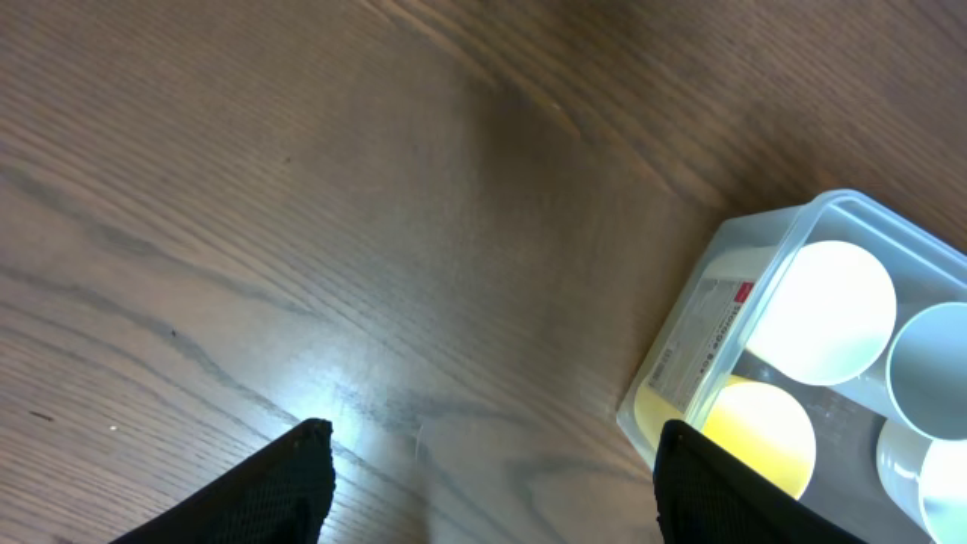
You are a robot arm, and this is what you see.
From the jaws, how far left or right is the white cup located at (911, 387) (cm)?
The sideways correction needed to align the end effector with the white cup located at (911, 387) is 23.6 cm right.
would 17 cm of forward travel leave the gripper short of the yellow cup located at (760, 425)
No.
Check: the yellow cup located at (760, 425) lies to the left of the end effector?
No.
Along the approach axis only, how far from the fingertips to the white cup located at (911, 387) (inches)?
The along-axis distance from the fingertips to the white cup located at (911, 387) works out to 5.7 in.
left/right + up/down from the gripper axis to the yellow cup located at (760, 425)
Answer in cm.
To center the yellow cup located at (760, 425) on the tool axis, the gripper moves 14.4 cm right and 11.2 cm down.
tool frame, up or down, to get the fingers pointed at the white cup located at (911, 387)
In the gripper's frame, pointing straight at the white cup located at (911, 387) requires the gripper to move down.
